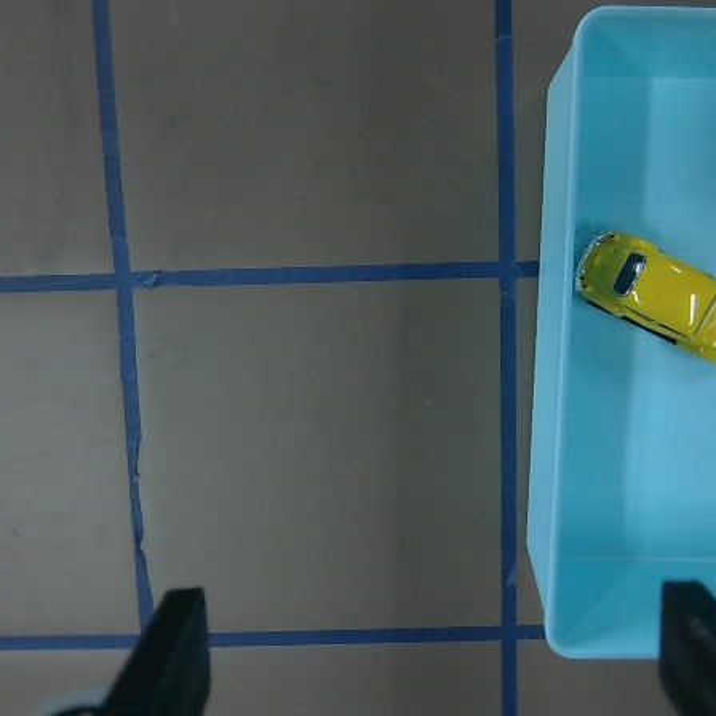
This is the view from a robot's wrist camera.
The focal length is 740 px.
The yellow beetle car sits 13 in from the gripper's fingertips.
